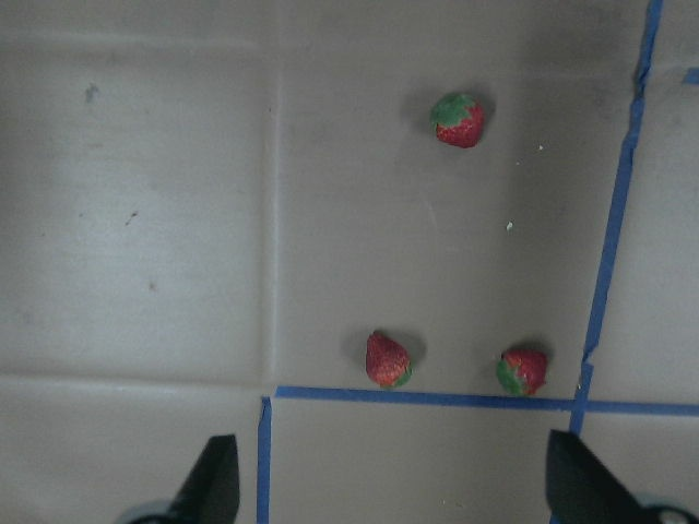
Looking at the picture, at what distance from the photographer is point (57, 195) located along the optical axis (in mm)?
340

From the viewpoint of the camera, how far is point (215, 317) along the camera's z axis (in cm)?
36.3

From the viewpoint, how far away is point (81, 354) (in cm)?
37.1

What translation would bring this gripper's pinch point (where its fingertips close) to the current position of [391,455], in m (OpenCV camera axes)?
(0.019, 0.091, 0.232)

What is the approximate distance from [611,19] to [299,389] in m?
0.321

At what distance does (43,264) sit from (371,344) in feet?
0.773

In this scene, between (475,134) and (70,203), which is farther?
(70,203)

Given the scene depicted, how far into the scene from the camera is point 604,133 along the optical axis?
0.327 m

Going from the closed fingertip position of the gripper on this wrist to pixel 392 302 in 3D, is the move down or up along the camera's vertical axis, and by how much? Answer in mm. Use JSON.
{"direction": "up", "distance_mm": 30}

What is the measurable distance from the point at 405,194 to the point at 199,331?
0.578 feet

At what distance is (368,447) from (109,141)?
28.6 centimetres

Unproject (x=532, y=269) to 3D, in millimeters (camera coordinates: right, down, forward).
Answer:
(126, 4, 352)

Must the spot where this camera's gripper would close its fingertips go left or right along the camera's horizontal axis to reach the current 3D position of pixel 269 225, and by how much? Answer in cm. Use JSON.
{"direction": "left", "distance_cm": 6.8}

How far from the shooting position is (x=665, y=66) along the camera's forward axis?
316 mm

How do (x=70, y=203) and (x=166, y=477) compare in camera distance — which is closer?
(x=70, y=203)

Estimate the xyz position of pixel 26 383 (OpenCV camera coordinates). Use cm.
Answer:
(-24.2, 9.0, 37.6)

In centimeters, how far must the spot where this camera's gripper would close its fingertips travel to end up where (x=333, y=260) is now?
20.2

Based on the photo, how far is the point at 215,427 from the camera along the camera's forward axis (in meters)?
0.387

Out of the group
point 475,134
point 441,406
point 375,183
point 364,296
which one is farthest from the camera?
point 441,406

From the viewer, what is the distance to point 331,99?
32.3 centimetres

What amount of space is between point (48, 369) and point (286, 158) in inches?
9.33

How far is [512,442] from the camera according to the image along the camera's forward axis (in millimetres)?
390

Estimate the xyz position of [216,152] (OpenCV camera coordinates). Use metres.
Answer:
(-0.088, -0.073, 0.332)

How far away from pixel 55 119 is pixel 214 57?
0.112 metres

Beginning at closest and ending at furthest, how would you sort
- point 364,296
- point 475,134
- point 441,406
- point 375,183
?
point 475,134
point 375,183
point 364,296
point 441,406

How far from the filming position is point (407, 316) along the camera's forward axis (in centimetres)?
36.2
